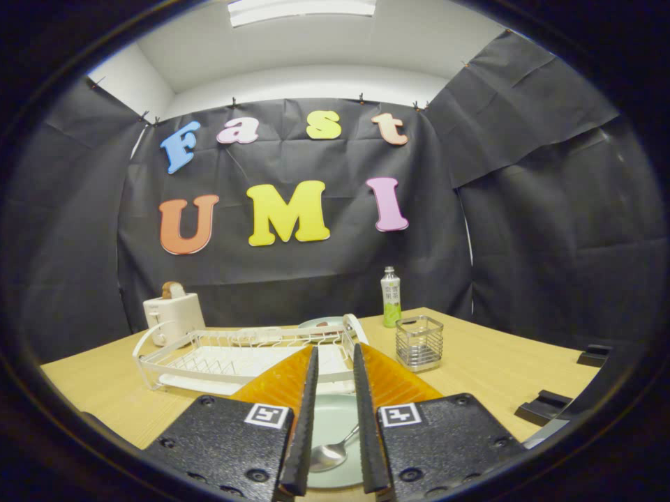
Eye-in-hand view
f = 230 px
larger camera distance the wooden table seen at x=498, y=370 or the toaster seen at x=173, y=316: toaster
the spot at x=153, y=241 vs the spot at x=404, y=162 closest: spot at x=153, y=241
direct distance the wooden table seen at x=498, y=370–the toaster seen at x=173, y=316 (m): 0.76
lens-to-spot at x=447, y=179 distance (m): 1.04
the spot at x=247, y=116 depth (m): 0.93
